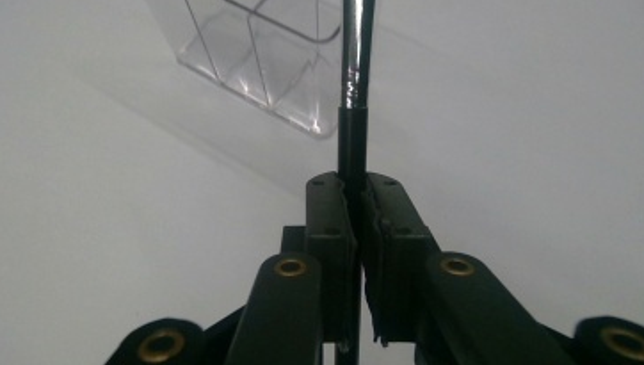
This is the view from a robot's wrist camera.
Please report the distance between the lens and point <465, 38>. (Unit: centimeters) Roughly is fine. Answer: About 28cm.
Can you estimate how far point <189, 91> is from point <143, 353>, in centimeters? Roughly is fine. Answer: About 24cm.
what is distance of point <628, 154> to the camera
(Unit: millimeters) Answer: About 242mm.
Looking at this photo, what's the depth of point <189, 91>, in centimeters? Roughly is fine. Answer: About 26cm.
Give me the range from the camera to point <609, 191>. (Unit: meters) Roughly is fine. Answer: About 0.23m.
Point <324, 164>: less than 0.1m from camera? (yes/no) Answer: No.
